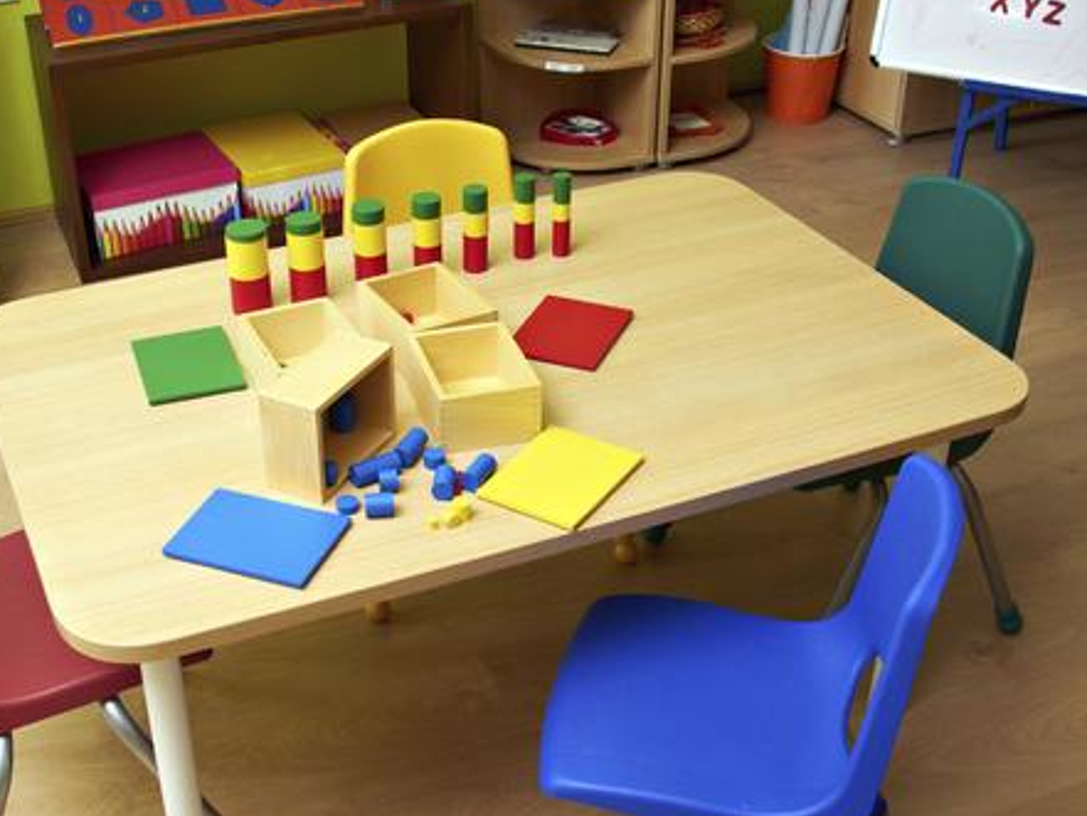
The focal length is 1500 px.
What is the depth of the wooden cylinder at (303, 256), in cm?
221.9
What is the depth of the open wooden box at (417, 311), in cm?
214.6
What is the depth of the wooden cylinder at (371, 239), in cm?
225.8
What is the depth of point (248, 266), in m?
2.201
